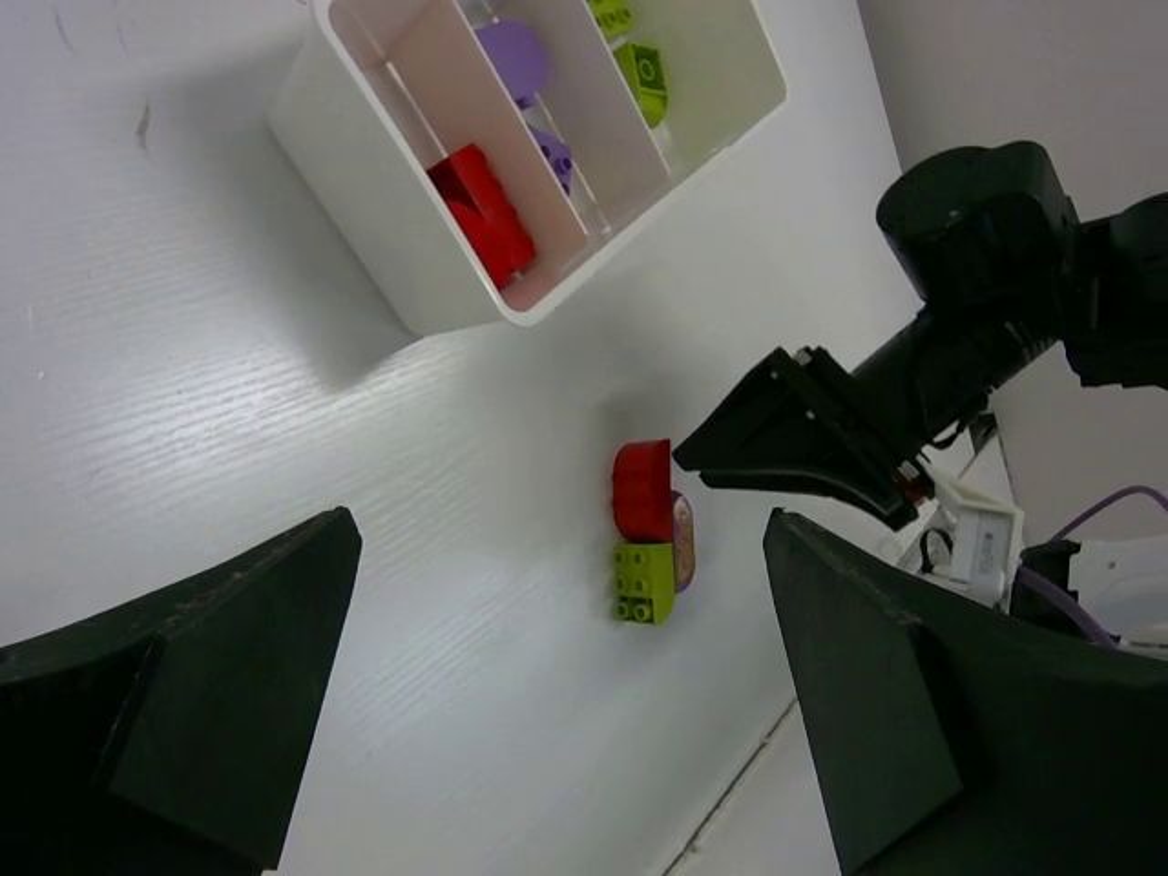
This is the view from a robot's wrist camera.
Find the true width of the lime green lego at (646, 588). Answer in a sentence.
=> In reality, the lime green lego at (646, 588) is 3.5 cm wide.
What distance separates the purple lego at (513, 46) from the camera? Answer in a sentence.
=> The camera sees the purple lego at (513, 46) at a depth of 37.6 cm.
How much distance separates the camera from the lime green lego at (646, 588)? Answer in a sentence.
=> Along the camera's viewing axis, the lime green lego at (646, 588) is 42.4 cm out.
